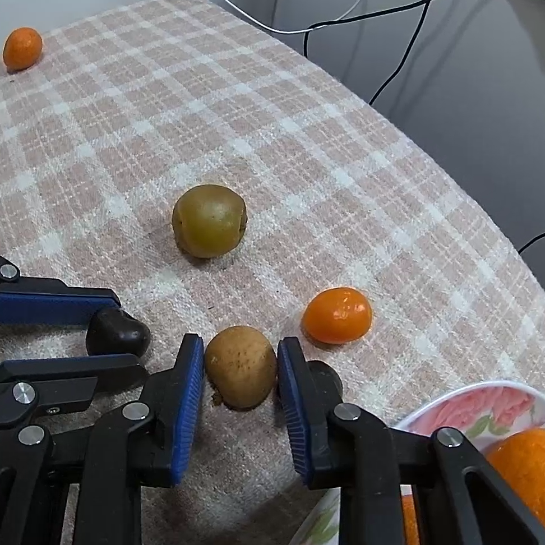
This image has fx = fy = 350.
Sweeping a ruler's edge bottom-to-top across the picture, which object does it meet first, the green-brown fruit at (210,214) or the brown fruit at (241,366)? the brown fruit
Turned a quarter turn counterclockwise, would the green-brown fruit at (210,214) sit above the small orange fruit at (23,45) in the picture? yes
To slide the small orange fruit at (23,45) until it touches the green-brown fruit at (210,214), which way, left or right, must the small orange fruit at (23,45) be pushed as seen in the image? right
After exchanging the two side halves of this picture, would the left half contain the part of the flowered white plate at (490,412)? yes
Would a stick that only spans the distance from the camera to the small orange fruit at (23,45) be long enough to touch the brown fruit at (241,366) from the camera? yes
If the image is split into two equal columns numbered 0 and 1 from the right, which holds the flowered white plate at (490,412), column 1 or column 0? column 0
